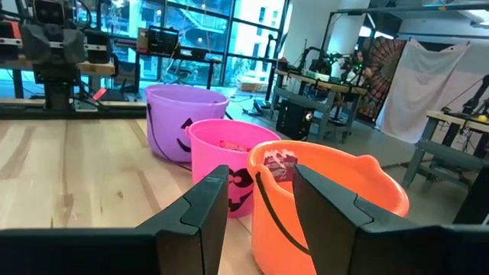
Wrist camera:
<question>How far is it, along the gripper's heading, from the fingertips to the orange bucket at (355,172)? In cm, please.</question>
<answer>18.4 cm more.</answer>
<question>How far off are the gripper fingertips from the pink bucket at (211,132)? In cm, please.</question>
<answer>Around 33.7 cm, I'd say.</answer>
<question>How far do the fingertips need to slide left or right to match up with the orange bucket at (355,172)? In cm, please.</question>
<answer>I'd say 13.1 cm to the right.</answer>
